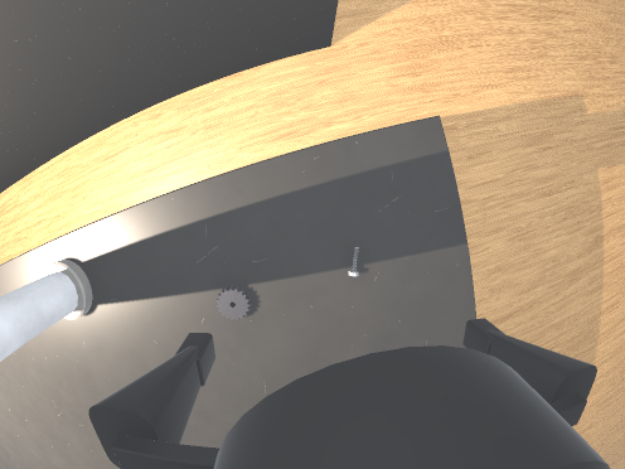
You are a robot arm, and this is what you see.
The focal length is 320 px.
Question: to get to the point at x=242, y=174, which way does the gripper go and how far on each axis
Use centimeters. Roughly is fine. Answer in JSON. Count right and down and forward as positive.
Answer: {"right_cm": -8, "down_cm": -7, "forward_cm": 26}

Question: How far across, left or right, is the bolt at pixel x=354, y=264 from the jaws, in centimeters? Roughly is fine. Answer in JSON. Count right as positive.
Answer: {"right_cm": 5}

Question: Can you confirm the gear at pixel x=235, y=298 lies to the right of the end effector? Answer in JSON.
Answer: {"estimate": false}

